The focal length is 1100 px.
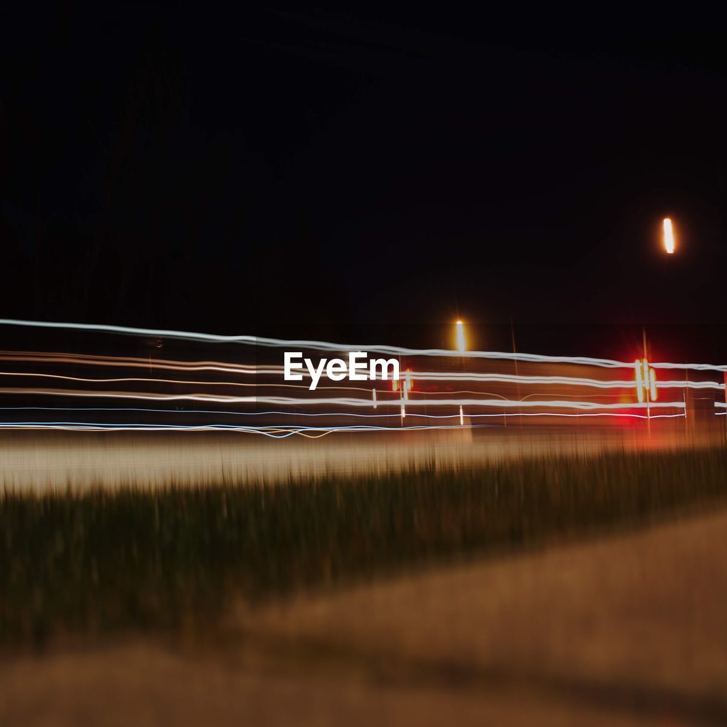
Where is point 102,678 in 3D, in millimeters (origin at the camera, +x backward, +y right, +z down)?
(-5045, -1201, 1449)

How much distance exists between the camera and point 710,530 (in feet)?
31.7

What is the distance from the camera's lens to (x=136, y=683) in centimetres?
495

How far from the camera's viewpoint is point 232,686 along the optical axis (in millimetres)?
4868

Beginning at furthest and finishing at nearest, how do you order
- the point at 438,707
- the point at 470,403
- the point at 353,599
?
the point at 470,403, the point at 353,599, the point at 438,707

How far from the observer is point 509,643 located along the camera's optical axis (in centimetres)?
558

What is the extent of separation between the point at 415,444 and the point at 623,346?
133ft

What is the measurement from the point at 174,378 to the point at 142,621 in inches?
804

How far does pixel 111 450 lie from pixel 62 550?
46.8 feet

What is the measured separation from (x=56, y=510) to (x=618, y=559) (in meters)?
5.56

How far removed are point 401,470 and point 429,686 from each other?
34.4 ft

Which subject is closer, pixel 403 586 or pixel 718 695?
pixel 718 695

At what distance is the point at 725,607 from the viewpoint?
6.38 m

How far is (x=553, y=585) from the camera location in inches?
282

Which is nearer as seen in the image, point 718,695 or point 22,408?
point 718,695

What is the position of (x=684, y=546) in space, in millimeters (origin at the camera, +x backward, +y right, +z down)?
(-8765, 2572, 1464)

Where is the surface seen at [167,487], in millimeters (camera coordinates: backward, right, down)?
(-13180, -2359, 1486)

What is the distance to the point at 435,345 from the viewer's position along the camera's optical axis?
209 feet

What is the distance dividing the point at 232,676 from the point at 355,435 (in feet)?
77.1

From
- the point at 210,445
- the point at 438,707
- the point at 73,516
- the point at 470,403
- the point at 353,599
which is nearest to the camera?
the point at 438,707

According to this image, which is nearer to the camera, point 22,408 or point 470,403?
point 22,408

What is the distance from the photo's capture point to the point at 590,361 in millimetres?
31901

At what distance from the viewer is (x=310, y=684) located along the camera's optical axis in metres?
4.88
